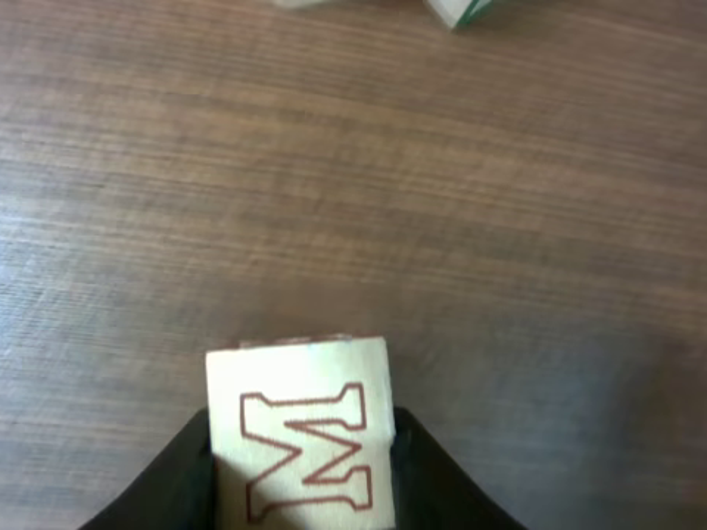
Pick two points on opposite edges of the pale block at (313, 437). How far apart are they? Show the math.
True size ≈ 2.8 cm
Endpoints: (213, 445), (393, 432)
Size in the image = sqrt((393 - 213)^2 + (445 - 432)^2) = 180 px
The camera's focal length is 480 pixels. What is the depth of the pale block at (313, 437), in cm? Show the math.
Depth = focal length * true size / size in the image = 480 * 2.8 / 180 = 7.5 cm
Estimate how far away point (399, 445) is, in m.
0.077
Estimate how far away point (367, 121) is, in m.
0.117
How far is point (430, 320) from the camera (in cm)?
11.2
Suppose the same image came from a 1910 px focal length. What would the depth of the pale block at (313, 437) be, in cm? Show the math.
Depth = focal length * true size / size in the image = 1910 * 2.8 / 180 = 29.7 cm
